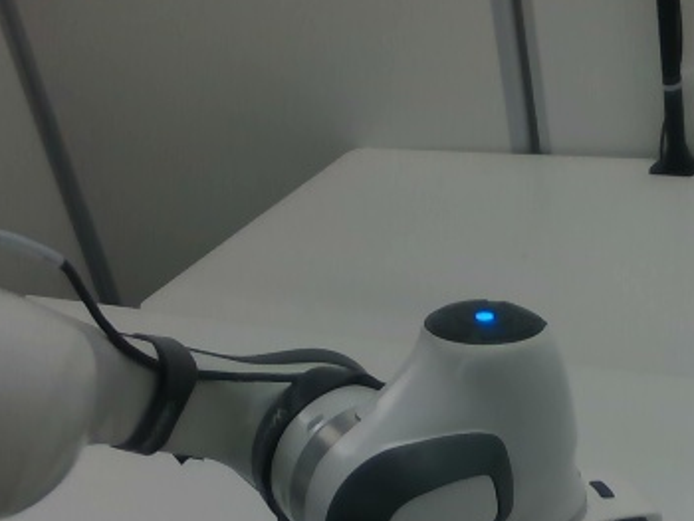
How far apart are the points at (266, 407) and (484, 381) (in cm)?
13.7
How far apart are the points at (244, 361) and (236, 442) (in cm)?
4.9
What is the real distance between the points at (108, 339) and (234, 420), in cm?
10.6
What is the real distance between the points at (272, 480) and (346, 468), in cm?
7.2
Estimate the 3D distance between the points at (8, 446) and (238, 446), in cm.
21.4
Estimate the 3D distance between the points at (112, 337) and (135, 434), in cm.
6.3
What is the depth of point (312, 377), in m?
0.709
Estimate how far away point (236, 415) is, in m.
0.704
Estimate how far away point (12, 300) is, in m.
0.528
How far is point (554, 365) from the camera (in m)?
0.679
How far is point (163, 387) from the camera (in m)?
0.663
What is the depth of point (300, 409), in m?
0.685
